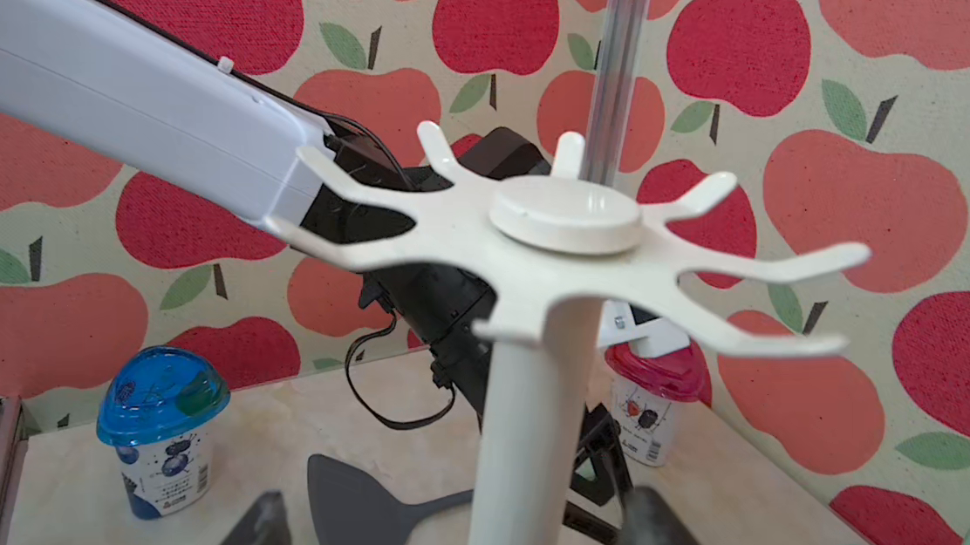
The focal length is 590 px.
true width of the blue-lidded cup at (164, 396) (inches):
3.5
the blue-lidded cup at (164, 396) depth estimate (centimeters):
48.5
